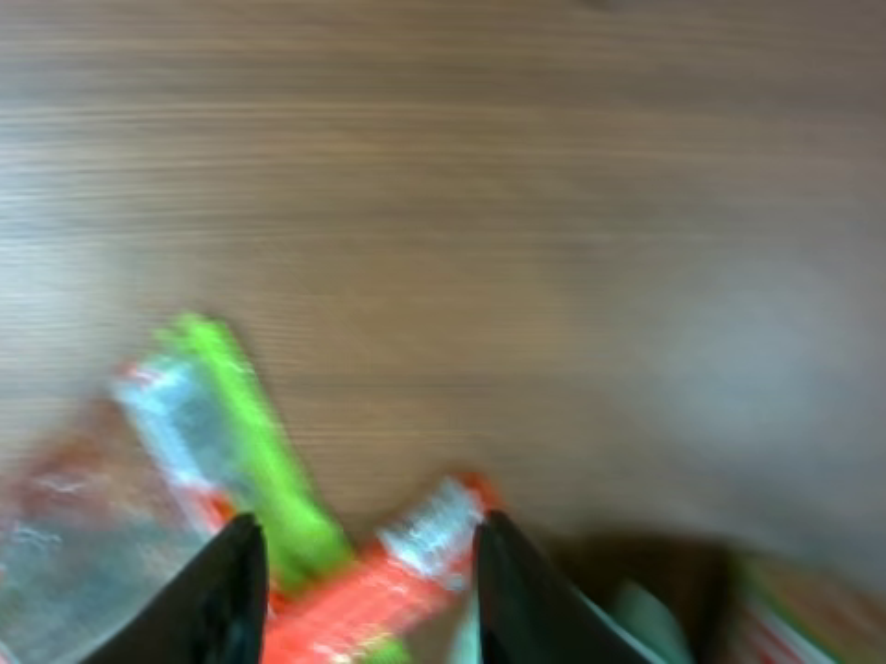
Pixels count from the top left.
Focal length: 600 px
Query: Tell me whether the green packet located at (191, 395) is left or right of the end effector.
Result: Left, as far as I can tell.
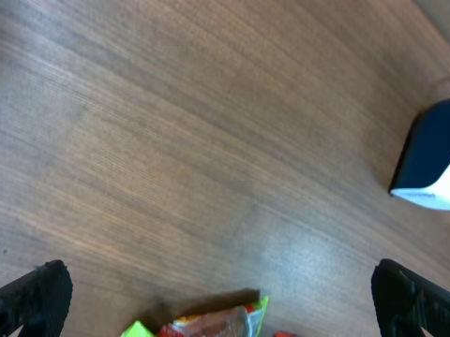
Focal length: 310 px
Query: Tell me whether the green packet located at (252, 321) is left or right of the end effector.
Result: Right, as far as I can tell.
